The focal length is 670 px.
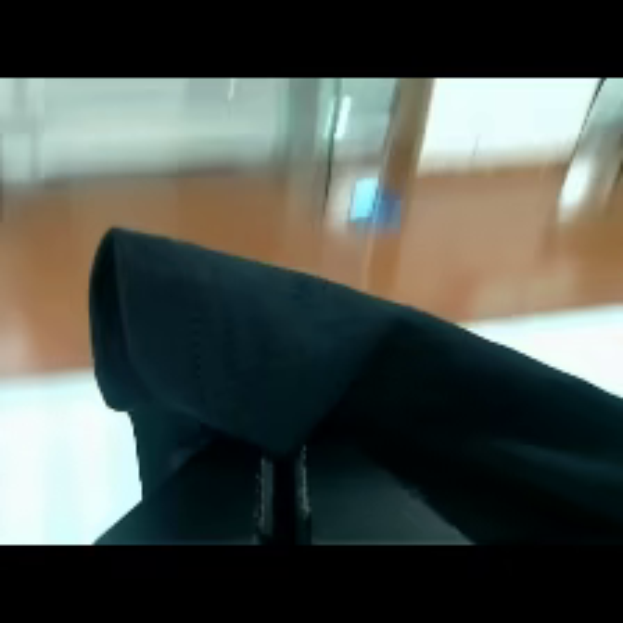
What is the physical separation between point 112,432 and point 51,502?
112 mm

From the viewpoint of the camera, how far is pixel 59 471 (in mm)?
769

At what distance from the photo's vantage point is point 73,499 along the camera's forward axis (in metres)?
0.743

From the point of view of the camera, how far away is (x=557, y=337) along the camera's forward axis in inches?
40.63

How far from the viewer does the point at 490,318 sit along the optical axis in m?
1.084

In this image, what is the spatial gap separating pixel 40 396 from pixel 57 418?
0.147 ft

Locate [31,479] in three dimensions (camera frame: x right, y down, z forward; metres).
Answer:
(-0.293, 0.179, 0.758)

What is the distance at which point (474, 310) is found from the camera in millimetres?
1096

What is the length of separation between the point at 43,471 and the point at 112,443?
83 millimetres

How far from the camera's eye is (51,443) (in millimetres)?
798

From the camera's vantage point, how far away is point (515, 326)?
1.045 metres

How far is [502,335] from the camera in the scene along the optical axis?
1.033 meters

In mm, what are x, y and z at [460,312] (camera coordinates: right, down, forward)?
(276, -15, 1085)

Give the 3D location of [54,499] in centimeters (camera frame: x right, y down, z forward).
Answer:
(-26.2, 19.7, 74.1)

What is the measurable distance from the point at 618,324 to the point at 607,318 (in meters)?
0.019

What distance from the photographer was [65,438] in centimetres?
80.6
